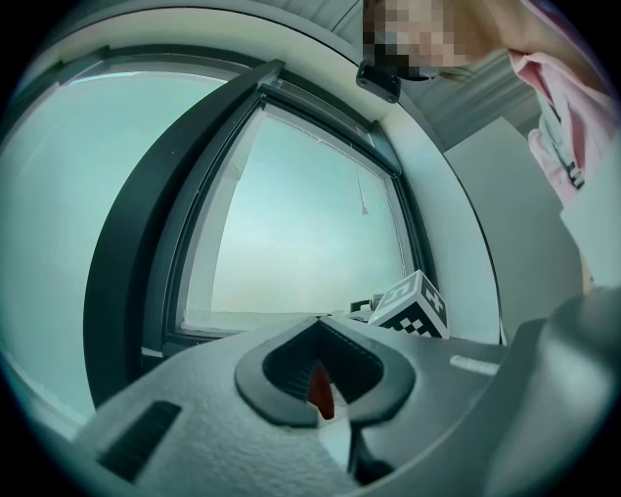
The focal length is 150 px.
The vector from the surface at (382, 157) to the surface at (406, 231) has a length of 41.5 cm.
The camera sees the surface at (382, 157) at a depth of 66.7 cm.
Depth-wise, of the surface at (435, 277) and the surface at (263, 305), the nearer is the surface at (263, 305).
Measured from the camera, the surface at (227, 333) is 24.0 cm away.
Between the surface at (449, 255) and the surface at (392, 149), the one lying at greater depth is the surface at (392, 149).
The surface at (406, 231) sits 64.9 cm from the camera.
